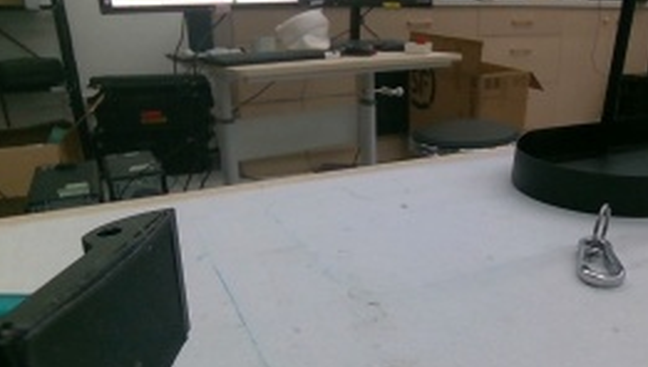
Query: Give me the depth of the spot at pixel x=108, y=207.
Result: about 0.49 meters
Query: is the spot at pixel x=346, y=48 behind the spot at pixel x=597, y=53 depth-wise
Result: no
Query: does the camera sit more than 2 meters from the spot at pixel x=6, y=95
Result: yes
